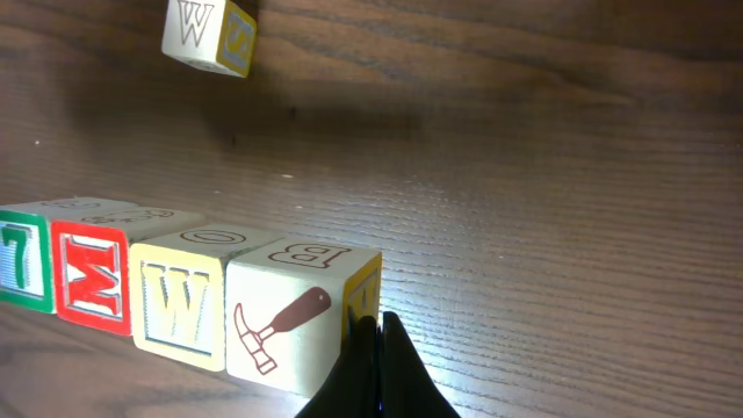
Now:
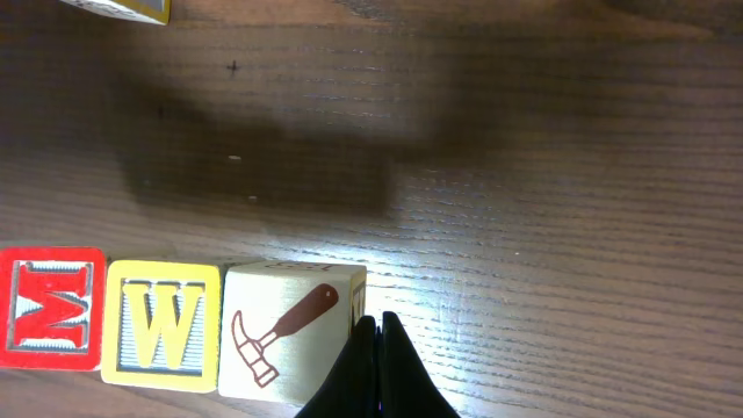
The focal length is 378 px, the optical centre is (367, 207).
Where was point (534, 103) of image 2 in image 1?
[513, 145]
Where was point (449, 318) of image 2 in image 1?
[448, 308]
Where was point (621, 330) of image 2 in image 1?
[582, 320]
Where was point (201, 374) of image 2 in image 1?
moved
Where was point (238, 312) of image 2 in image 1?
moved
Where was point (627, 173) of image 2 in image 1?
[582, 198]
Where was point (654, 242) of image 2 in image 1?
[603, 251]
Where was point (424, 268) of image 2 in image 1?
[429, 267]
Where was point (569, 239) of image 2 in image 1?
[540, 247]
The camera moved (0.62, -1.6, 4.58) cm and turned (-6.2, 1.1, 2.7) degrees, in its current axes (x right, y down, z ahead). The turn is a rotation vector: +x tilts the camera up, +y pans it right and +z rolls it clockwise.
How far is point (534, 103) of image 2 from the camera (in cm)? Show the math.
In image 1: (513, 145)
Lens distortion: small
Without the rotation = (513, 145) rotated by (6.2, -1.1, -2.7) degrees = (504, 96)
Parallax in x = 504 - 534 = -30 px
Pixels from centre = 504 - 367 = 137 px
Depth = (focal length · move right - pixels from centre · move ahead) / parallax = (378 · 0.62 - 137 · 4.58) / (-30) = (234.36 - 627.46) / (-30) = -393.1 / (-30) = 13.1 cm
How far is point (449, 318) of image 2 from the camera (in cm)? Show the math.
In image 1: (448, 308)
Lens distortion: small
Without the rotation = (448, 308) rotated by (6.2, -1.1, -2.7) degrees = (442, 261)
Parallax in y = 261 - 318 = -57 px
Pixels from centre = 261 - 207 = 54 px
Depth = (focal length · move down - pixels from centre · move ahead) / parallax = (378 · (-1.6) - 54 · 4.58) / (-57) = (-604.8 - 247.32) / (-57) = -852.12 / (-57) = 14.9 cm
